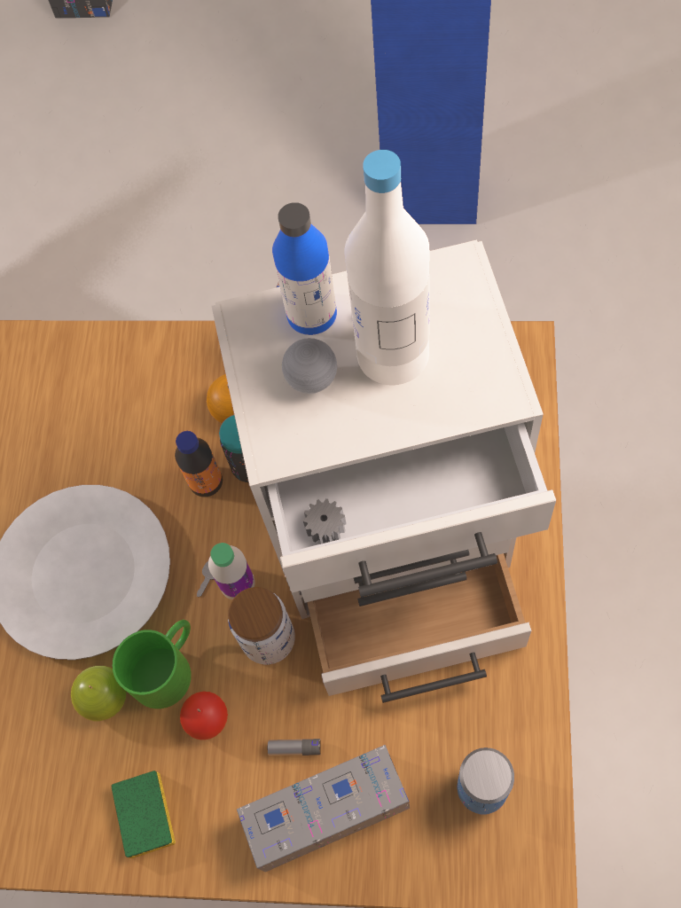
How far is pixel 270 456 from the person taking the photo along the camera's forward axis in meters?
1.088

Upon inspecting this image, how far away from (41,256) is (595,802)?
1.866 meters

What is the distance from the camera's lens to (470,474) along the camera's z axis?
1163 mm

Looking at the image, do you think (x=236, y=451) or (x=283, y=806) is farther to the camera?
(x=236, y=451)

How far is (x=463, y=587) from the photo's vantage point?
4.939ft

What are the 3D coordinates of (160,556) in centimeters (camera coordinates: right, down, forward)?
(-26.1, 14.8, 155.3)

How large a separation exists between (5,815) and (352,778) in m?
0.477

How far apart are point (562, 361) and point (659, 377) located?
8.81 inches

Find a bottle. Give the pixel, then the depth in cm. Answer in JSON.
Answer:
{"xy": [198, 465], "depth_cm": 151.1}

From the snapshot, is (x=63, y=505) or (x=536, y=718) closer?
(x=536, y=718)

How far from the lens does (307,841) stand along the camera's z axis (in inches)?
51.94

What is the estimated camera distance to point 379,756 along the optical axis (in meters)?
1.355

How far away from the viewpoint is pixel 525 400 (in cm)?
109.3

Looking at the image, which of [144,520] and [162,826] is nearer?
[162,826]

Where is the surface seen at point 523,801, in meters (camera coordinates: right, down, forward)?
(0.238, 0.451, 1.393)

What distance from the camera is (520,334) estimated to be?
1681 mm

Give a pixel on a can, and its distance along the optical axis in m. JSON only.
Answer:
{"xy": [485, 780], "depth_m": 1.290}

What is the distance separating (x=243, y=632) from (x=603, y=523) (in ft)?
3.942

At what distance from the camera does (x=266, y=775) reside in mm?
1430
